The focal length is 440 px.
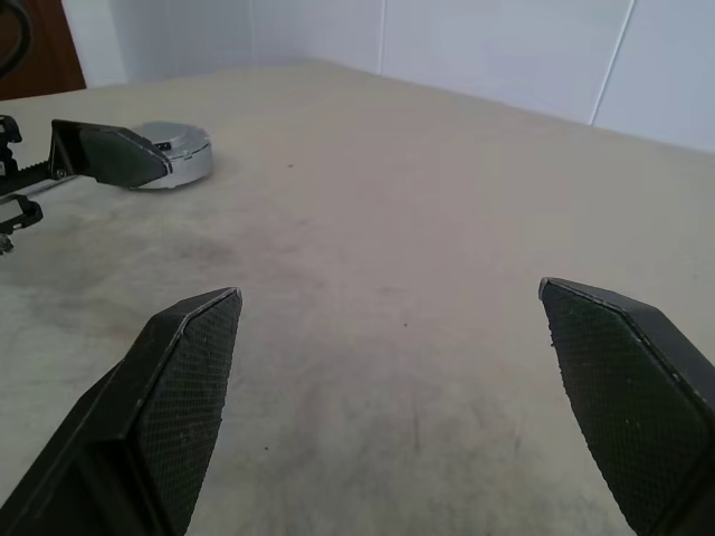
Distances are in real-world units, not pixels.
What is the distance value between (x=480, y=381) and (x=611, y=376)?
0.437 ft

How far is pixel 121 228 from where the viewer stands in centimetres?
30.1

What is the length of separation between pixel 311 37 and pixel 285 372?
0.802 metres

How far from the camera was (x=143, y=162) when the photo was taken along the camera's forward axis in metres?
0.203

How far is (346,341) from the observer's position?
0.222 meters

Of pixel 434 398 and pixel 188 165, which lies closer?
pixel 434 398

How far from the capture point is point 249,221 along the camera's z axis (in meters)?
0.317

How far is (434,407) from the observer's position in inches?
7.53

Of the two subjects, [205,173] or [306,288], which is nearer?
[306,288]

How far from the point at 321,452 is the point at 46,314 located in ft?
0.544

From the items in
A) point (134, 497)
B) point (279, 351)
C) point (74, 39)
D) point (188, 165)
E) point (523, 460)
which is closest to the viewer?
point (134, 497)

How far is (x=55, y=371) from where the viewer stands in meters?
0.197

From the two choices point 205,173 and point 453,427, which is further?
point 205,173

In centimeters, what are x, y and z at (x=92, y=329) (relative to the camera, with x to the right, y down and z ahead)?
(-13.2, 3.2, 21.9)

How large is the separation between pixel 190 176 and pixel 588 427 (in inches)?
13.57

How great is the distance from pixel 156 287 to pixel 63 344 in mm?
55

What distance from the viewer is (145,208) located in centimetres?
32.6

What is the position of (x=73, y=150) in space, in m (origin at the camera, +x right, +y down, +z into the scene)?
(-0.143, -0.060, 0.220)

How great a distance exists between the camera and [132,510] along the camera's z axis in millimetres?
61

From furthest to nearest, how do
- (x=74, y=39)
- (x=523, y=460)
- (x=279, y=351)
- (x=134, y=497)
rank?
1. (x=74, y=39)
2. (x=279, y=351)
3. (x=523, y=460)
4. (x=134, y=497)

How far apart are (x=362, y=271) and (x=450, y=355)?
0.080 m

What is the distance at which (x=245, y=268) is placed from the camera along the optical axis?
0.269m

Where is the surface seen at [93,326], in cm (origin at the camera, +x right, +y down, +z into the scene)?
(-13.3, 3.0, 22.1)
